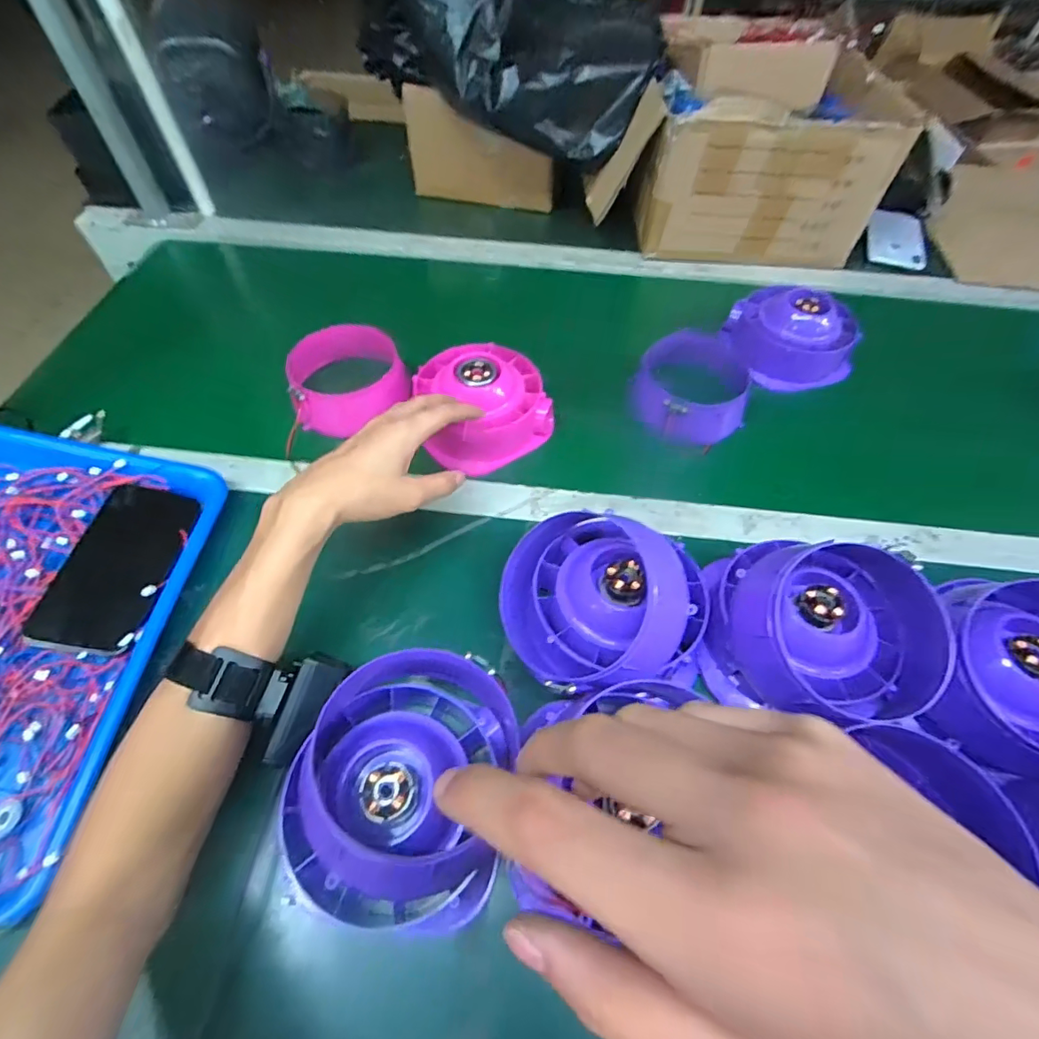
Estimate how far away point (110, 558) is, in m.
0.399
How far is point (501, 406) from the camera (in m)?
0.480
